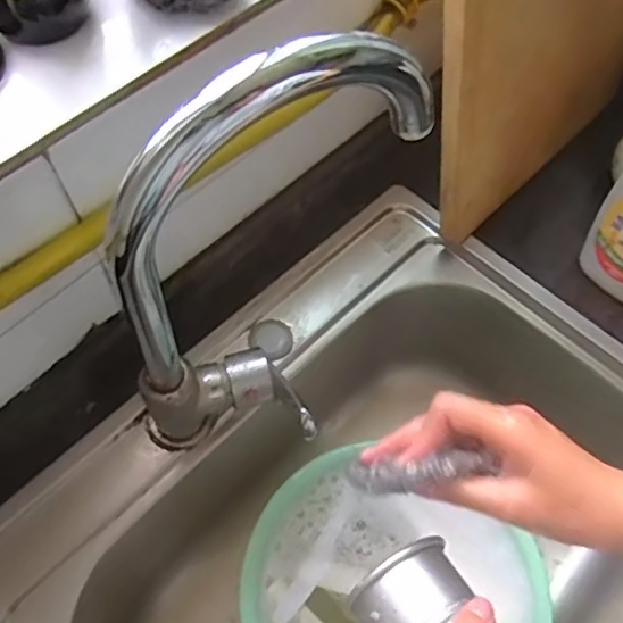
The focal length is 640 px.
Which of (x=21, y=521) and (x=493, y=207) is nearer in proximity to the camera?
(x=21, y=521)

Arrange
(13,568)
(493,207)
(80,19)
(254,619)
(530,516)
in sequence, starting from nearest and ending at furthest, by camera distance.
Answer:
(530,516), (80,19), (13,568), (254,619), (493,207)

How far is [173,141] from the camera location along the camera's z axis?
0.299m

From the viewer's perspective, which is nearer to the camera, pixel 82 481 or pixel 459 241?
pixel 82 481

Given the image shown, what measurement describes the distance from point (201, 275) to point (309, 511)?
23.7 centimetres

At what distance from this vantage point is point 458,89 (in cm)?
48.8

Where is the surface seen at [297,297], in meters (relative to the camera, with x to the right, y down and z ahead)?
(-0.013, -0.013, 0.600)

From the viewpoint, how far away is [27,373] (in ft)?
1.652

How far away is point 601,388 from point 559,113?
0.281 metres

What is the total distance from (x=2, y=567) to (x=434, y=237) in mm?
472

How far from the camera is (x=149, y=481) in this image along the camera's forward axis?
1.723ft

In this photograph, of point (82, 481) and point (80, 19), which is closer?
point (80, 19)

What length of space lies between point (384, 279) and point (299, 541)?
256mm

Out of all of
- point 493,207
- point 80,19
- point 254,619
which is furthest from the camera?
point 493,207

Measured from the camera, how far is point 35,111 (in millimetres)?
384

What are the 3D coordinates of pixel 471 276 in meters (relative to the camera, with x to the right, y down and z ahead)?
(0.155, -0.034, 0.624)

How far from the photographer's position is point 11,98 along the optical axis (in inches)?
14.98

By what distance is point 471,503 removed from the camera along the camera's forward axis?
354 millimetres

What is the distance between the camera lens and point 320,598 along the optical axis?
56.2 centimetres

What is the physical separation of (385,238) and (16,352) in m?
0.350

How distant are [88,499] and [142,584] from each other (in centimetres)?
14.5

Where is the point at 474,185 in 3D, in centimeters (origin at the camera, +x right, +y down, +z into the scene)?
(14.4, -11.1, 56.6)

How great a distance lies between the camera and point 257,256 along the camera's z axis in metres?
0.603
